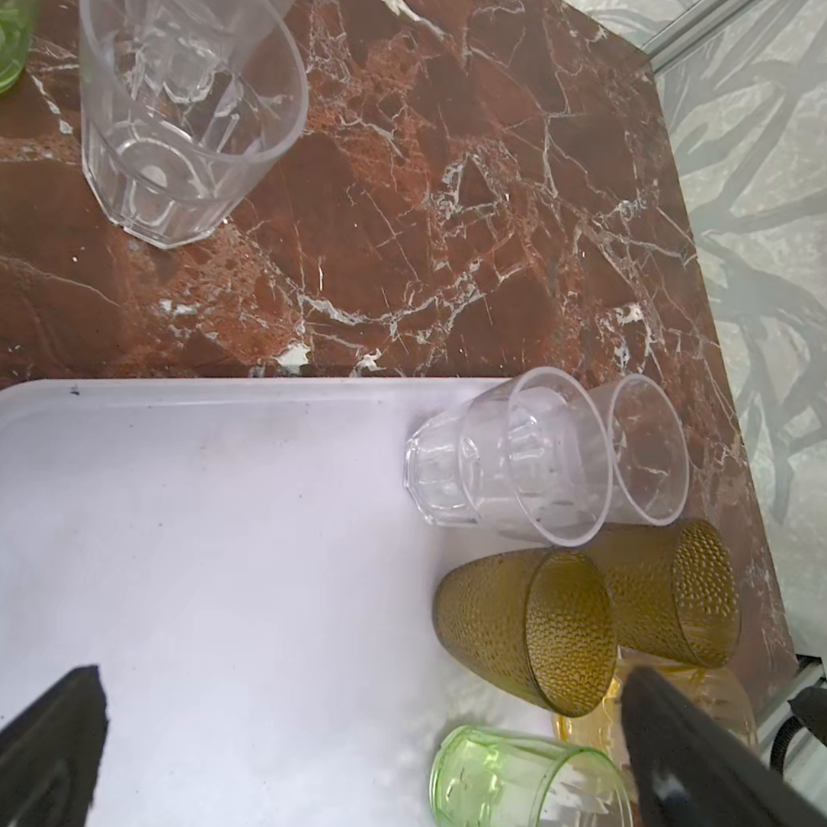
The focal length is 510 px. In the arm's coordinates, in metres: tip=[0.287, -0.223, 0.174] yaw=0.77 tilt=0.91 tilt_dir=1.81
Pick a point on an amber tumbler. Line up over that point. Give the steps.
Amber tumbler: at (520, 607)
Where the gripper would land: (159, 627)
Error right in the picture ≈ 0.144 m
Error up in the picture ≈ 0.005 m
Picture right, in the arm's axes = (cos(yaw), sin(yaw)) = (cos(0.77), sin(0.77)) = (0.718, 0.696)
Picture up, in the arm's axes = (-sin(yaw), cos(yaw)) = (-0.696, 0.718)
Move = error right × picture right + error up × picture up = 0.144 × (0.718, 0.696) + 0.005 × (-0.696, 0.718) = (0.100, 0.104) m
Goal = tip + move = (0.287, -0.223) + (0.100, 0.104) = (0.387, -0.119) m
Distance to move = √(0.100² + 0.104²) = 0.144 m
Lined up already (within 0.02 m)? 0.144 ≥ 0.02, so no
